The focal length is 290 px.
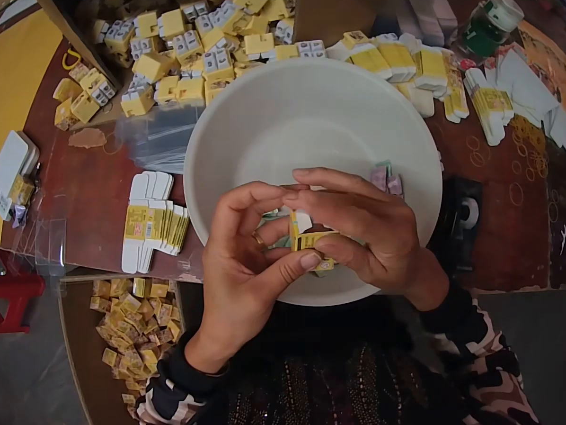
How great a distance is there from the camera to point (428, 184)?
1.142ft

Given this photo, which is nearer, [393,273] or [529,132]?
[393,273]

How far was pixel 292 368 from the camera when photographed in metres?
0.266

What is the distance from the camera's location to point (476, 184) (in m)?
0.386

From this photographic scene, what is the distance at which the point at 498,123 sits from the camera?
0.424 m

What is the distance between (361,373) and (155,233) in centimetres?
33.6

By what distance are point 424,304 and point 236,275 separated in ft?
0.638

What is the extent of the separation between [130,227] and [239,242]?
0.884 feet

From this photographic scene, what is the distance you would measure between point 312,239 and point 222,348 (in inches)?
4.74

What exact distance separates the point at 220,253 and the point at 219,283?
23 millimetres

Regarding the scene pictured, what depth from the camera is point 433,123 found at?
0.467 meters

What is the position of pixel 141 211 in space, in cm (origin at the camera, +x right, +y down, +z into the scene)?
(-22.0, -0.4, 41.3)

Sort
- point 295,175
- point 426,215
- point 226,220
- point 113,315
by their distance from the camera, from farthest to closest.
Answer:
point 113,315 → point 426,215 → point 295,175 → point 226,220

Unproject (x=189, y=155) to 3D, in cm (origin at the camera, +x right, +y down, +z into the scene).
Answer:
(-11.5, -7.0, 33.9)

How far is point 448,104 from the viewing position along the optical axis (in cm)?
45.7

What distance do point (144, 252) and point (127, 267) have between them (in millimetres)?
42

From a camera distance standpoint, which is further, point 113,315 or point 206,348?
point 113,315

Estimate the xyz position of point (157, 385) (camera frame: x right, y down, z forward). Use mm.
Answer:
(-150, 196, 270)

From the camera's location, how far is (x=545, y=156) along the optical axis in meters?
0.451

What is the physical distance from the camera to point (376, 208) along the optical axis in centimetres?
21.3

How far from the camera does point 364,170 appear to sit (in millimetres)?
449

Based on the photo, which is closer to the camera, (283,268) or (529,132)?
(283,268)

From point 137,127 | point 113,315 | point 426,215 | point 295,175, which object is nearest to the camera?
point 295,175
